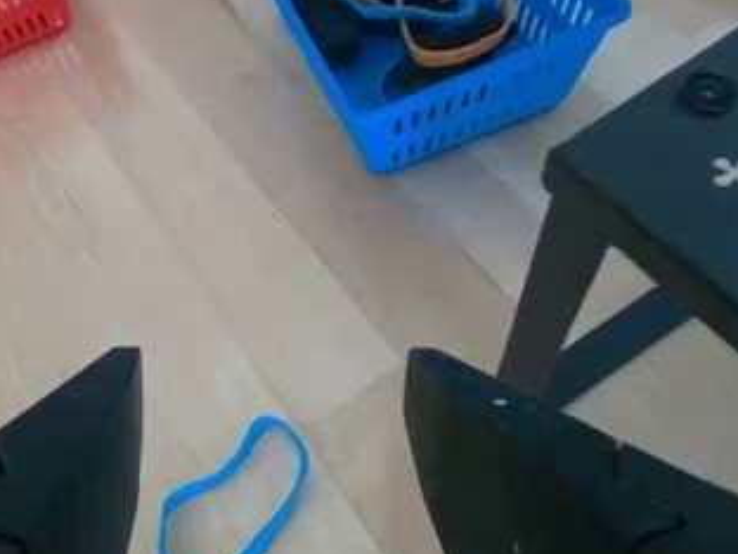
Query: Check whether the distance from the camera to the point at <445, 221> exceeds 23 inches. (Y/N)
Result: N
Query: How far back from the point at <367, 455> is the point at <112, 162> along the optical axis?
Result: 2.9 inches
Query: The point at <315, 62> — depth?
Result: 11.9 inches
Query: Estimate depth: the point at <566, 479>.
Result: 2.9 inches
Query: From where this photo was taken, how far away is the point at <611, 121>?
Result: 6.1 inches
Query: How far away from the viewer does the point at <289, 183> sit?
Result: 13.5 inches
